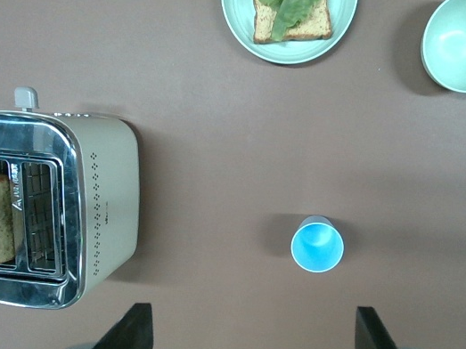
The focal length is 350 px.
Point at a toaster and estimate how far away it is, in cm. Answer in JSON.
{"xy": [70, 164], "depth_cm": 40.5}
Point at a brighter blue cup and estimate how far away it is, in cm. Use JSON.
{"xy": [318, 247], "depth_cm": 58.2}
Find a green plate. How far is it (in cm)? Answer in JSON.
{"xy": [236, 3], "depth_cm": 51.3}
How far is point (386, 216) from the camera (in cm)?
57.7
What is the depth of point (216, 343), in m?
0.643
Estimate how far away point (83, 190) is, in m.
0.419
